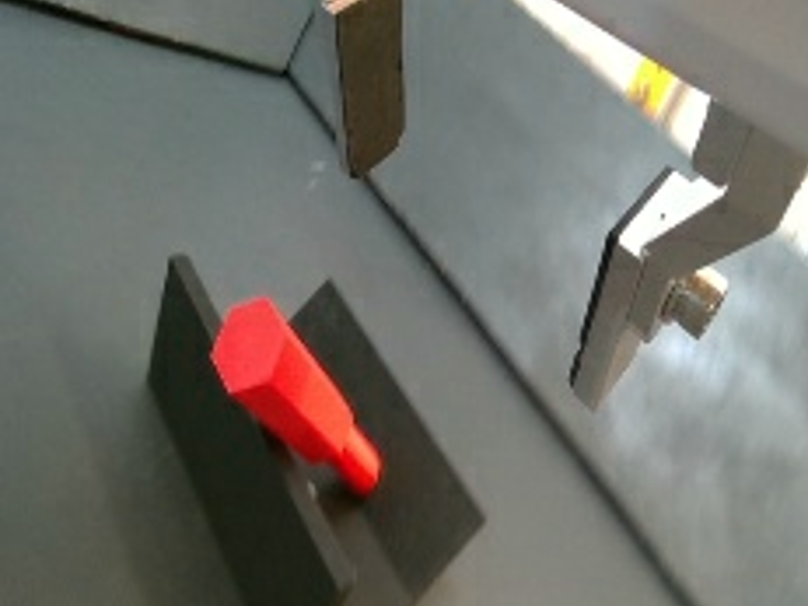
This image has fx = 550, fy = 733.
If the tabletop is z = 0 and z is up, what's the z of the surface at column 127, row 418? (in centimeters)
0.0 centimetres
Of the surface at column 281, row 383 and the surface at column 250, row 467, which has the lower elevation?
the surface at column 250, row 467
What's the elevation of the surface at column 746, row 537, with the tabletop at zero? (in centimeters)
3.9 centimetres
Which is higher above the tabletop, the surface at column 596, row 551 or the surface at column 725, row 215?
the surface at column 725, row 215
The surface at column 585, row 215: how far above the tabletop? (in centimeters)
8.2 centimetres
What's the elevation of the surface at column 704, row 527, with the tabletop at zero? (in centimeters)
2.8 centimetres
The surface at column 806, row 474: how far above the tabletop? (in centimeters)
7.5 centimetres
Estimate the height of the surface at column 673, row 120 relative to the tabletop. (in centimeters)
15.0 centimetres
